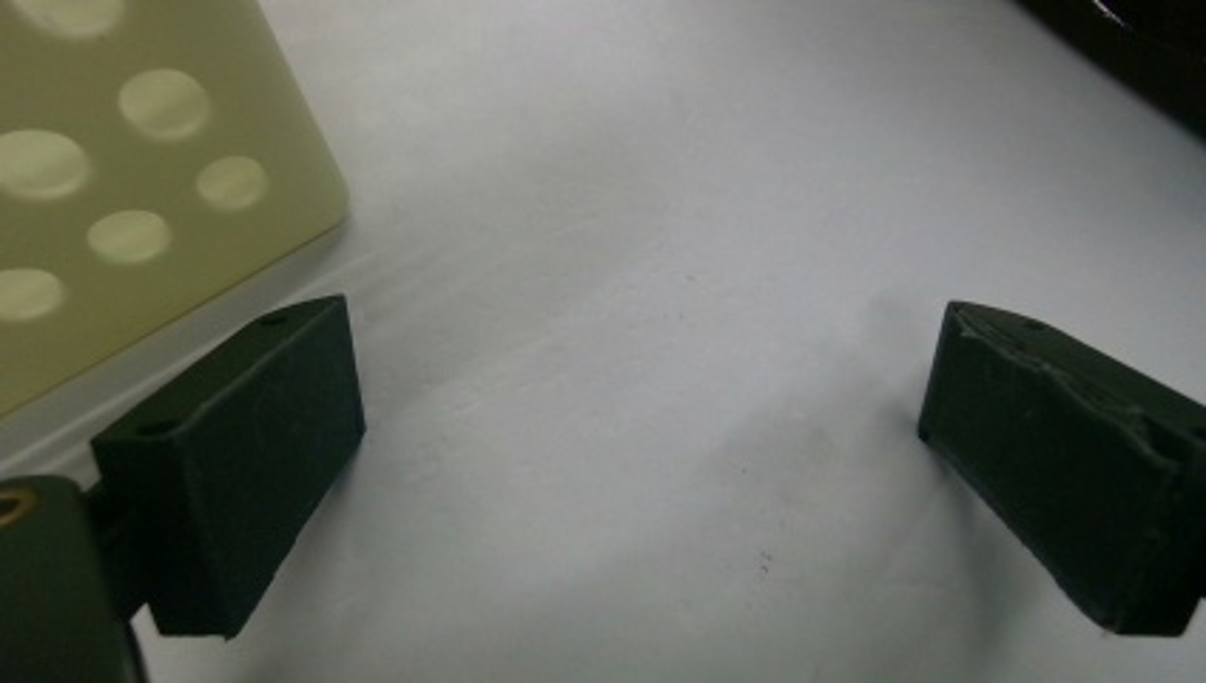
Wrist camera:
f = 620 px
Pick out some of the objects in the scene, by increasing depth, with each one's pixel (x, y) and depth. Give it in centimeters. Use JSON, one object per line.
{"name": "black glossy object", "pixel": [58, 618], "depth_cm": 5.1}
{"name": "black glossy object", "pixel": [1099, 465], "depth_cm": 6.6}
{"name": "black glossy object", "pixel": [223, 468], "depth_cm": 6.8}
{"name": "yellow perforated plastic board", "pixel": [157, 157], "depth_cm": 8.0}

